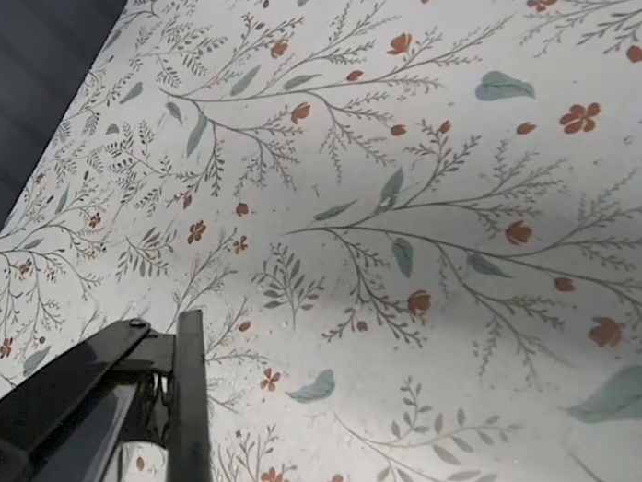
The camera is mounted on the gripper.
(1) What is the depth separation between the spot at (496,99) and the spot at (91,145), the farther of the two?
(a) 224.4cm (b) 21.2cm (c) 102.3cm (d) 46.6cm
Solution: b
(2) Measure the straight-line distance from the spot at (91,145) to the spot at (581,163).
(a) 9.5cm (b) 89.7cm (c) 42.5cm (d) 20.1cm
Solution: c
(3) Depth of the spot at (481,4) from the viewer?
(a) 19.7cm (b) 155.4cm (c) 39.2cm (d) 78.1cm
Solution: c
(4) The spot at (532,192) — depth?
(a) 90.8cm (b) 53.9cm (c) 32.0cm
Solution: c
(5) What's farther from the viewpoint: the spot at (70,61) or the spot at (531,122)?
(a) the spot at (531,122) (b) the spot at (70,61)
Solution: b
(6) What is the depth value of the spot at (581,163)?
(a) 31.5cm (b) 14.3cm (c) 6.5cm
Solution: a
